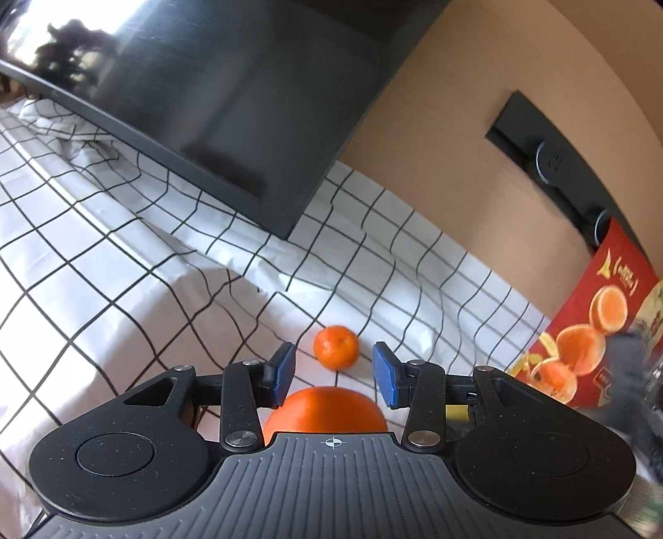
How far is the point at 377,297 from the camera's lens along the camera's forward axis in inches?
13.92

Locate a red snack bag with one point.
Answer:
(597, 332)

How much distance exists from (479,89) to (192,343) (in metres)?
0.43

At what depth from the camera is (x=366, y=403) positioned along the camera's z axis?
0.18 meters

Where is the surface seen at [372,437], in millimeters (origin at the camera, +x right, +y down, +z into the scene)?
(9, 37, 62)

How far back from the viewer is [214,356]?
0.703 ft

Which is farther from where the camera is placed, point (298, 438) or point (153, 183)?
point (153, 183)

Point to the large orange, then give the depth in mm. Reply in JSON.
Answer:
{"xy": [327, 409], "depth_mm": 160}

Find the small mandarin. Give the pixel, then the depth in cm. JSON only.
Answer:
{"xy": [336, 348], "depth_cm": 28.5}

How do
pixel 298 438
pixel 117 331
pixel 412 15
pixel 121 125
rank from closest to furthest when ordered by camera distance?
pixel 298 438, pixel 117 331, pixel 412 15, pixel 121 125

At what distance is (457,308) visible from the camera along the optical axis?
42.2 cm

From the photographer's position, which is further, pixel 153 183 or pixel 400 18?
pixel 153 183

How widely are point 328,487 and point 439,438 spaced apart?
28 mm

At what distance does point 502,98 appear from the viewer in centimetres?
32.1

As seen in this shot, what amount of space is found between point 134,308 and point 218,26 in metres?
0.25

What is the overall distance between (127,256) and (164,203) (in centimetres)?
16.7

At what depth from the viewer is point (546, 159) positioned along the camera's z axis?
31.5 cm

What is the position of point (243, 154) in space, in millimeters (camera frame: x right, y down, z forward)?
(-73, -98, 236)

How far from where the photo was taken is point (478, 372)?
8.6 cm

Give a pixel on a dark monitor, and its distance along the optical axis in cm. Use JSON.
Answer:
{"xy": [207, 103], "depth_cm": 22.3}

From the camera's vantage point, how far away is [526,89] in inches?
12.21
